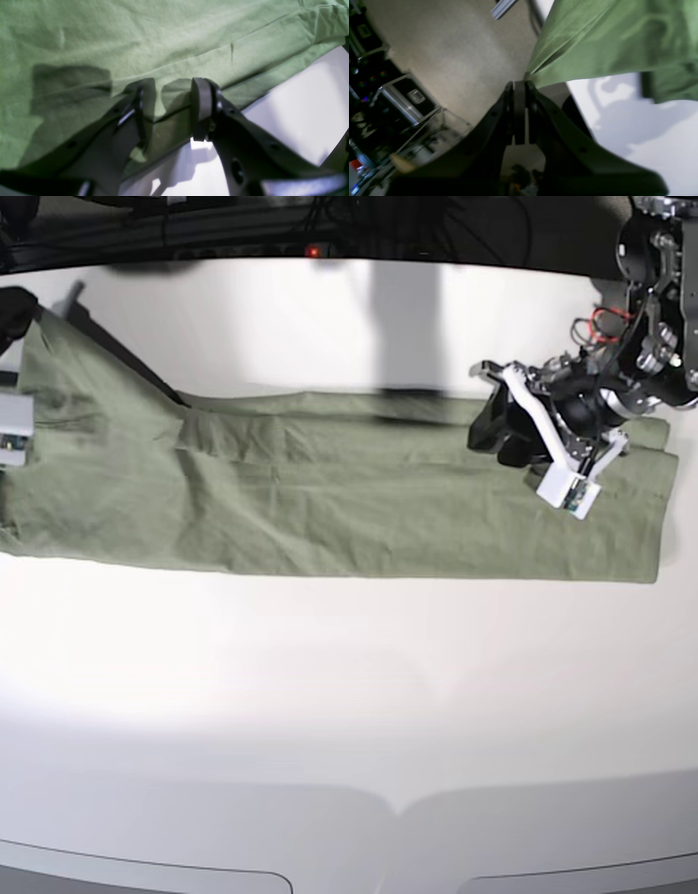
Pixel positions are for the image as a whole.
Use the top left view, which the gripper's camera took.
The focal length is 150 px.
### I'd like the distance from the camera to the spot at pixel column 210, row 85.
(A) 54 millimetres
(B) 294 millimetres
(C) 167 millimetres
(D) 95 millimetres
D

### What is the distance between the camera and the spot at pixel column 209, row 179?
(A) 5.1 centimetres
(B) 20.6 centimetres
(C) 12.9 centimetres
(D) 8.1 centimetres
C

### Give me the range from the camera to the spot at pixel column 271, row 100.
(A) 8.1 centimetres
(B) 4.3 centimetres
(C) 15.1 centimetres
C

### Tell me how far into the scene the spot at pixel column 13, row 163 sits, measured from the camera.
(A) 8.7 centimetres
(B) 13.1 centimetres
A

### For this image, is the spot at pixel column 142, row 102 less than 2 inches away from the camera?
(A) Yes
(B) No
B

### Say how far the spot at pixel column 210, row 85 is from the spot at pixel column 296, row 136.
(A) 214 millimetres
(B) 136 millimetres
B

